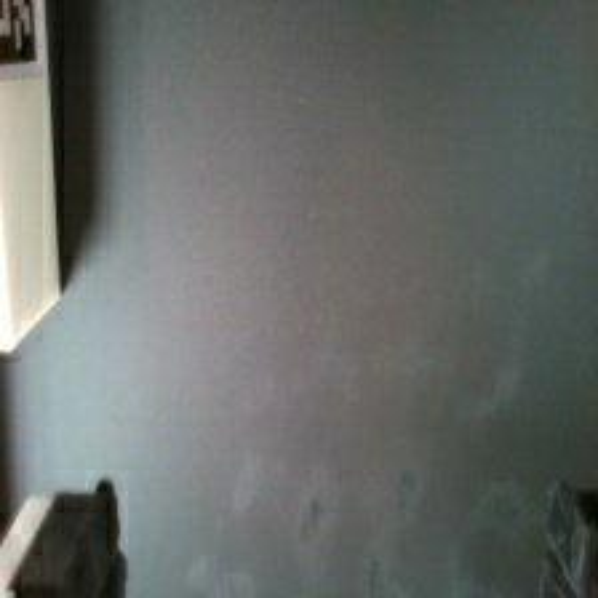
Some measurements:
The distance from the camera to the spot at pixel (519, 174) is 15.3 cm.
The distance from the camera to the spot at pixel (70, 441) is 17.5 cm.
The distance from the camera to the spot at pixel (28, 457) is 17.7 cm.
The distance from the camera to the spot at pixel (385, 503) is 17.8 cm.
